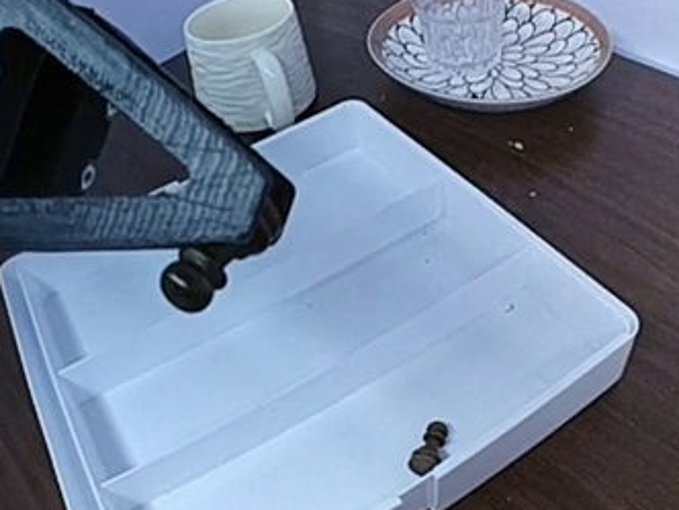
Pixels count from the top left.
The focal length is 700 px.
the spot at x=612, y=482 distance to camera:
31.3 cm.
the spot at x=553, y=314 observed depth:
38.5 cm.
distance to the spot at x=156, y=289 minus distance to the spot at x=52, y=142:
27.7 cm.
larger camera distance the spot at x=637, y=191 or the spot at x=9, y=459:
The spot at x=637, y=191.
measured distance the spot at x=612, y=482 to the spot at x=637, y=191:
22.0 cm.
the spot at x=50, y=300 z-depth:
43.5 cm.
